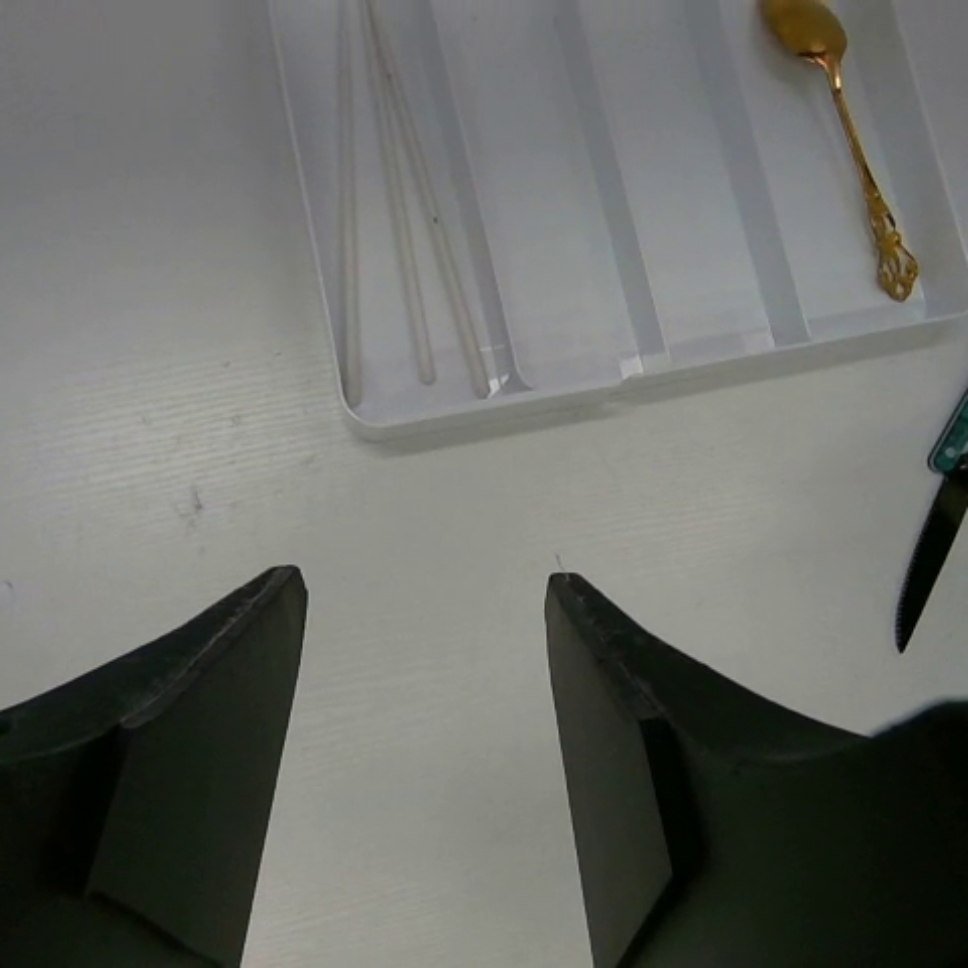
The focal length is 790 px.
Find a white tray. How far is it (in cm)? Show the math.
Location: (652, 210)
Endpoints: (310, 221), (925, 119)
Span in pixels = √((925 − 310)² + (221 − 119)²) = 623 px
Actual span ≈ 34.8 cm
Depth = focal length × actual span ÷ span in pixels = 790 × 34.8 ÷ 623 = 44.1 cm
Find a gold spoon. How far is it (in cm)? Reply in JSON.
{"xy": [827, 39], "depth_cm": 44.6}
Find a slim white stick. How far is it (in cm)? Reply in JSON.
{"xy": [464, 321], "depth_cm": 41.5}
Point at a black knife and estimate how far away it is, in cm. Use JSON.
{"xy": [956, 493], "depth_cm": 44.3}
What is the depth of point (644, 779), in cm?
7.9
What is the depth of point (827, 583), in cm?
43.1
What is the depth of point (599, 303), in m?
0.427
